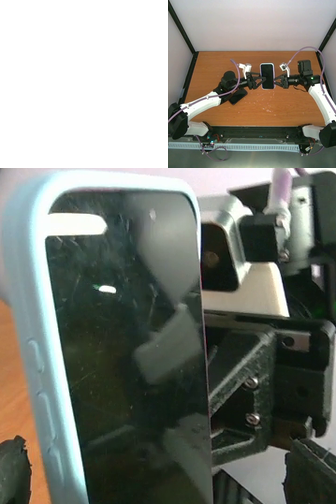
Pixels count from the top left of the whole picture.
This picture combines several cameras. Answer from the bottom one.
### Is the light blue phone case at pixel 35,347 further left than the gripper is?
Yes

